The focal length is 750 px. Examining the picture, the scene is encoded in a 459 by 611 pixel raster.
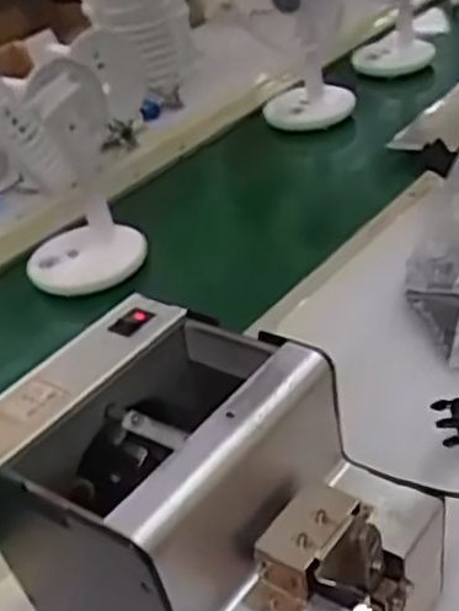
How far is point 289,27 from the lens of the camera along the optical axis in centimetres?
94.7

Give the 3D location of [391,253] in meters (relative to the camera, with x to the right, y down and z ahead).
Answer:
(0.135, -0.041, 0.628)

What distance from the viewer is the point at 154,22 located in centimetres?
112.3

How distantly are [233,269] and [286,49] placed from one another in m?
0.29

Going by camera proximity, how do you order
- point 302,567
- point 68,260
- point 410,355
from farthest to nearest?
1. point 68,260
2. point 410,355
3. point 302,567

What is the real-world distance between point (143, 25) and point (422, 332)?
0.73 metres

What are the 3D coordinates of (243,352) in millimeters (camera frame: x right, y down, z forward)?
(7, 23, 354)

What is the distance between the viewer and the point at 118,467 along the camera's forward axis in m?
0.37

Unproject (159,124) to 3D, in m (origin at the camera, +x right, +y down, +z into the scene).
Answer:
(-0.089, -0.231, 1.062)

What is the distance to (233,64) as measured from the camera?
132.5 cm

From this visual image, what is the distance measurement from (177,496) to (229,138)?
759mm

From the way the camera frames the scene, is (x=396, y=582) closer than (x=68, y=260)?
Yes

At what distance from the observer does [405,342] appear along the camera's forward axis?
53.8 centimetres

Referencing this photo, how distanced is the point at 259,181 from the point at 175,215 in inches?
4.76

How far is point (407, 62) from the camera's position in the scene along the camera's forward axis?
1101mm

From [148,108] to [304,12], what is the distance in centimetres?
25.9

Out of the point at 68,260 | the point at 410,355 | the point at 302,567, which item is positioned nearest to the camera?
the point at 302,567

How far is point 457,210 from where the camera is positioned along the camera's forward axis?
55.0cm

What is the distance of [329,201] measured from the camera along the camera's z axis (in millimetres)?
1033

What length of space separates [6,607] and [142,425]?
0.16 metres

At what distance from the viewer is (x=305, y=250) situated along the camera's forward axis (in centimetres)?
107.9

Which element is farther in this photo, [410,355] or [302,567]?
[410,355]
